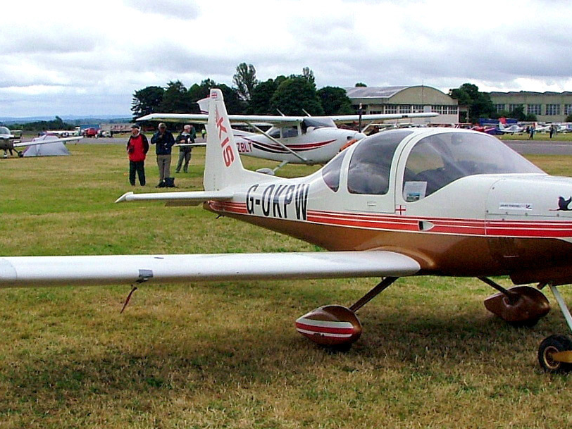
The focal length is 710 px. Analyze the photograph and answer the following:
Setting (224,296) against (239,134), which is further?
(239,134)

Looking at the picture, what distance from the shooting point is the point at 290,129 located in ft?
81.8

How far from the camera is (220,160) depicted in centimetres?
907

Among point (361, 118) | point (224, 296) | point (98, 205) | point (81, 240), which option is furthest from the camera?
point (361, 118)

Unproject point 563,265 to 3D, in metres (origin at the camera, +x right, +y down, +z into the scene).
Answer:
(1.96, 0.36, 4.96)

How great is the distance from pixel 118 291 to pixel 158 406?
3.21 m

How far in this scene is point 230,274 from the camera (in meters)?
4.96

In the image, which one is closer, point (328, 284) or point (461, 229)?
point (461, 229)

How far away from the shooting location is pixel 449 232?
5.36 m

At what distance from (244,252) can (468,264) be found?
4.93m

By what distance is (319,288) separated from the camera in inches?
313

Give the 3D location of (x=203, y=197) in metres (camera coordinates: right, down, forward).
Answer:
(-0.95, -0.20, 8.30)

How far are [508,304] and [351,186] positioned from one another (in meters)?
1.79

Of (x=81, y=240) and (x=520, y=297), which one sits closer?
(x=520, y=297)

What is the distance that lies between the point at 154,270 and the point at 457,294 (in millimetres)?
3947

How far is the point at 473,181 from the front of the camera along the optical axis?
17.5 feet

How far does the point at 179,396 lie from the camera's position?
465cm

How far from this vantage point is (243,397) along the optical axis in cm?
461

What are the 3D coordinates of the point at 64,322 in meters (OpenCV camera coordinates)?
(-1.99, 0.98, 6.50)

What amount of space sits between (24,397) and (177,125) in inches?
2966

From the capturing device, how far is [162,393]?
4.72 meters

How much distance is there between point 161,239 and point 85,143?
54.2 meters

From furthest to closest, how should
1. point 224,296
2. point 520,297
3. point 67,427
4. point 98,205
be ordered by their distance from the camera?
point 98,205 > point 224,296 > point 520,297 > point 67,427
